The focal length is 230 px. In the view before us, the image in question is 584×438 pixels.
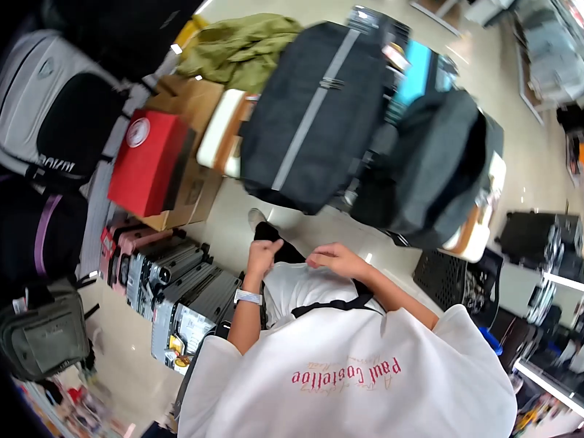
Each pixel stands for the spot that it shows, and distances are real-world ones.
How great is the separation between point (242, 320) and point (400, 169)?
475mm

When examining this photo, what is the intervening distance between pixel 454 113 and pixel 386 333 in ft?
1.71

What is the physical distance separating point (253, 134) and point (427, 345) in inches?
17.72

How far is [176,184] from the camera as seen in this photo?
0.76 metres

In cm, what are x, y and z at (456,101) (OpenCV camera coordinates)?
(41.2, -30.4, 40.3)

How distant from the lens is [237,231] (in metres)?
1.33

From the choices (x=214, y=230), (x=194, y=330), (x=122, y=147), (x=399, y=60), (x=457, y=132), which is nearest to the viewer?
(x=457, y=132)

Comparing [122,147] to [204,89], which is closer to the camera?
[122,147]

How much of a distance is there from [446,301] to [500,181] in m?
0.64

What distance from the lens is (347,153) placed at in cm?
42.5

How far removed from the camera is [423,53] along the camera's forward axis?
2.099 feet

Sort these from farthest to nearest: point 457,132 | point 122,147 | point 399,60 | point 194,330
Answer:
point 194,330 → point 399,60 → point 122,147 → point 457,132

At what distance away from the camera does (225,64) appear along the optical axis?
0.84 metres

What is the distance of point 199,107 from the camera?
768mm

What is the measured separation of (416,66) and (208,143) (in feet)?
2.92

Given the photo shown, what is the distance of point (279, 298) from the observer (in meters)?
0.47

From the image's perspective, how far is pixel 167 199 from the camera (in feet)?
2.39

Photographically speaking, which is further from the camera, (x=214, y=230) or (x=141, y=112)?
(x=214, y=230)

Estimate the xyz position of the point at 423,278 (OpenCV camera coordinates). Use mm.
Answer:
(790, 373, 1170)

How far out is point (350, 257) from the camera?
16.81 inches

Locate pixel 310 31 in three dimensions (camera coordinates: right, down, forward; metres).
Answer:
(0.030, -0.441, 0.395)

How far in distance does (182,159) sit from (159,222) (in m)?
0.27

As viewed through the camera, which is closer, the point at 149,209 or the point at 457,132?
the point at 457,132
